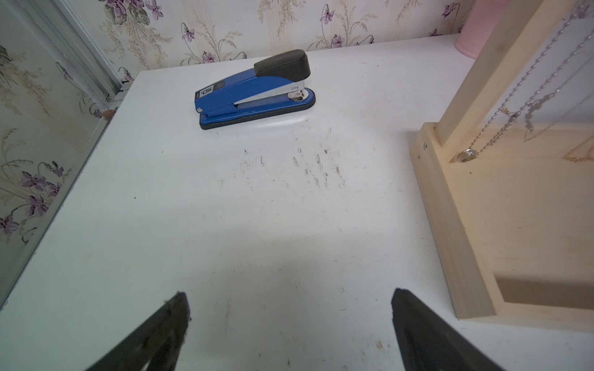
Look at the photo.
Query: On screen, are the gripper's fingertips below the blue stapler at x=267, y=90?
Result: Yes
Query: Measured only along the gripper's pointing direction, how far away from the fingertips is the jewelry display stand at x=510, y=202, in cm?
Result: Around 9.5 cm
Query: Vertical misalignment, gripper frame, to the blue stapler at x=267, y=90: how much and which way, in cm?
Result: 6.7 cm up
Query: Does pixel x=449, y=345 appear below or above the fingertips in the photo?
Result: Below
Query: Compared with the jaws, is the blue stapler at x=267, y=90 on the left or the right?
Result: Left
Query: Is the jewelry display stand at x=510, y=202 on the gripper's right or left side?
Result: Right
